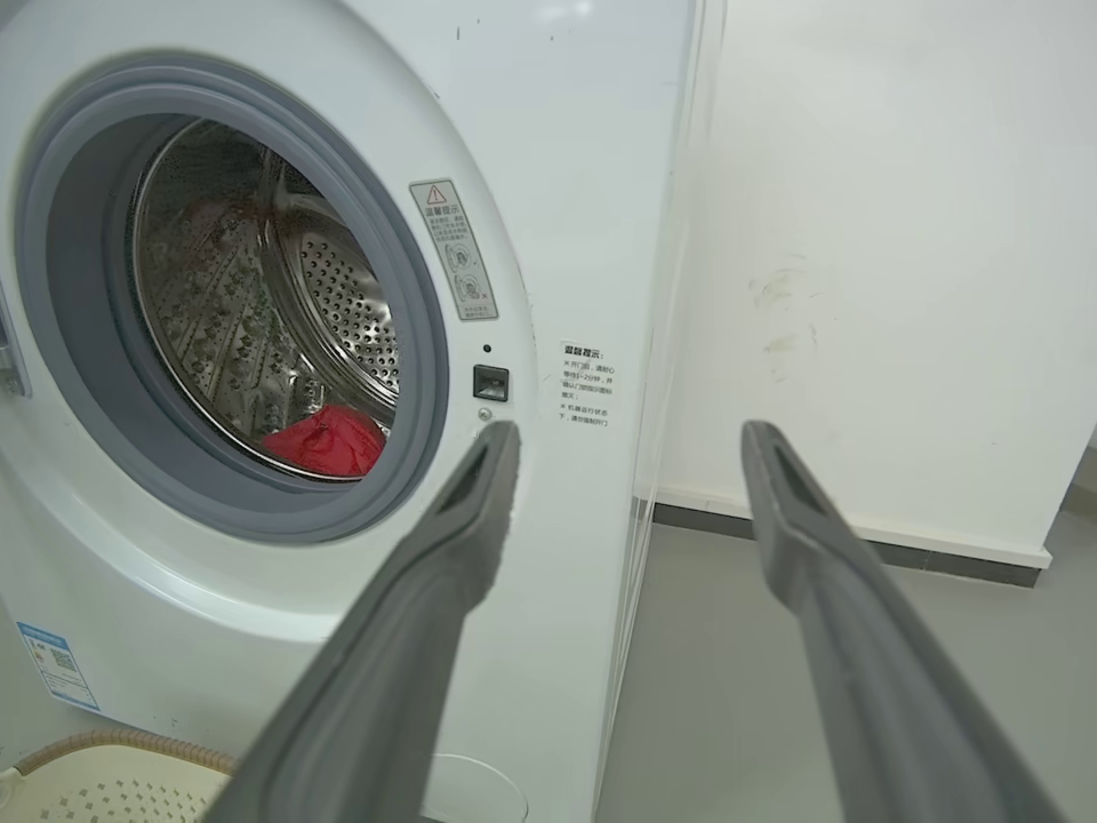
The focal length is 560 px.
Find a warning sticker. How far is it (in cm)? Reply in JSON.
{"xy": [433, 192], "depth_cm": 31.8}
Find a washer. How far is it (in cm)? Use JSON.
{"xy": [271, 209], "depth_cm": 75.3}
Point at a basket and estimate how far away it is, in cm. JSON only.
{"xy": [107, 775], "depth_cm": 44.6}
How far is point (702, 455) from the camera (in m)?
0.999
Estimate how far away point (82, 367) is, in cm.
42.4
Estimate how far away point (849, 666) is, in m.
0.068
